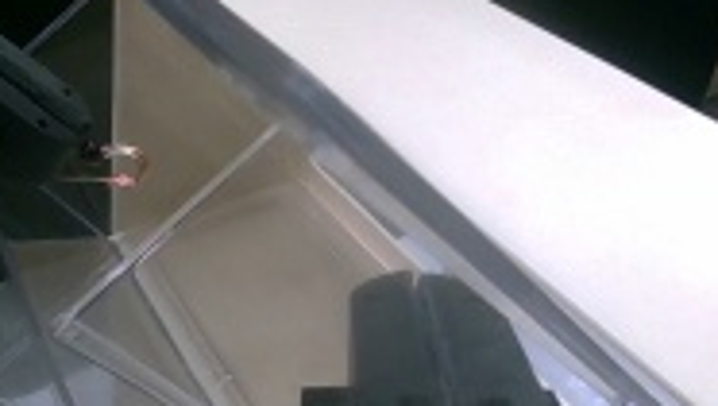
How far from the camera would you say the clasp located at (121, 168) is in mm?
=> 254
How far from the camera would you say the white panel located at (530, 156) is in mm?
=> 176
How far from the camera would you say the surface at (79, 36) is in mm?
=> 311
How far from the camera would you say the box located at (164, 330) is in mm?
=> 309
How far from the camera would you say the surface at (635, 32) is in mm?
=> 1388
